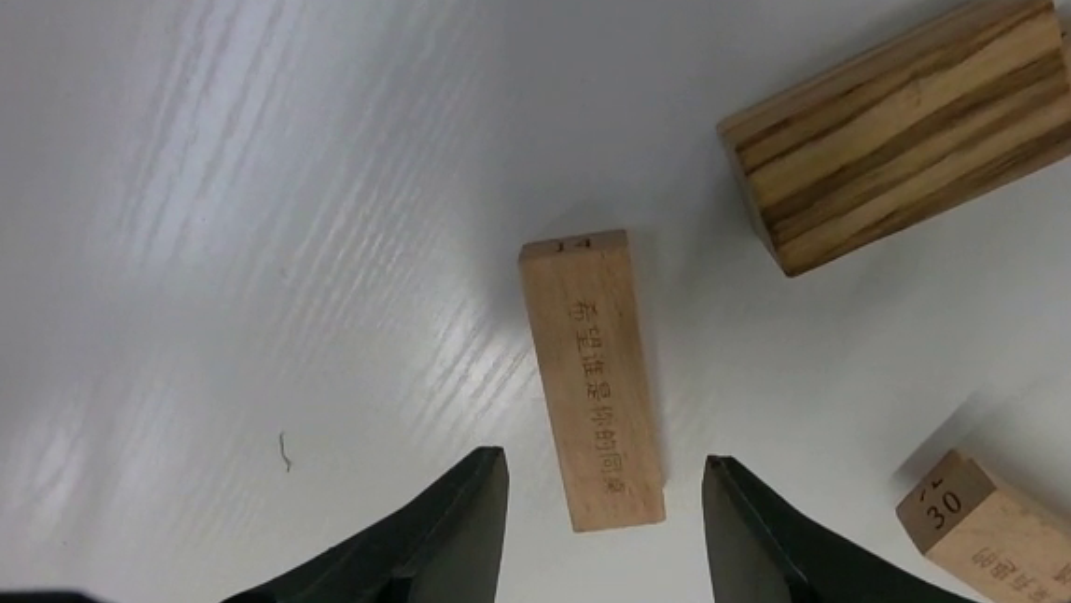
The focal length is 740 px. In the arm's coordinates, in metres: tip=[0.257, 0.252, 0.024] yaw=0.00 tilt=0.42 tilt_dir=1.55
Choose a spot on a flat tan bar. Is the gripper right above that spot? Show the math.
Flat tan bar: pixel (594, 379)
Going straight down, the gripper lands at: (596, 409)
Offset right in the picture ≈ 0.000 m
Offset up in the picture ≈ 0.008 m
Picture right, in the arm's axes = (cos(yaw), sin(yaw)) = (cos(0.00), sin(0.00)) = (1.000, 0.000)
Picture up, in the arm's axes = (-sin(yaw), cos(yaw)) = (0.000, 1.000)
Move = offset right × picture right + offset up × picture up = 0.000 × (1.000, 0.000) + 0.008 × (0.000, 1.000) = (0.000, 0.008) m
Goal = tip + move = (0.257, 0.252) + (0.000, 0.008) = (0.257, 0.260) m
Length of the move = √(0.000² + 0.008²) = 0.008 m
Lined up (within 0.02 m)? 0.008 < 0.02, so yes
